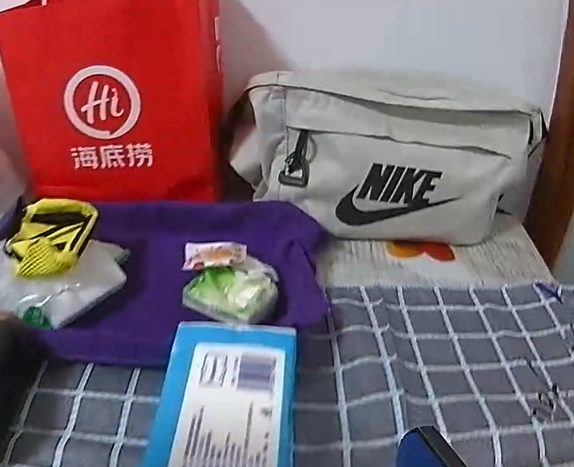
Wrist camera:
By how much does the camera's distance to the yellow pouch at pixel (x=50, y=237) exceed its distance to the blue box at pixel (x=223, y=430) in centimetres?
Just about 13.4 cm.
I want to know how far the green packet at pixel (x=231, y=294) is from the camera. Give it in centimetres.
About 43.3 cm from the camera.
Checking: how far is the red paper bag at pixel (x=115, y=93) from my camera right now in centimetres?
About 48.5 cm.
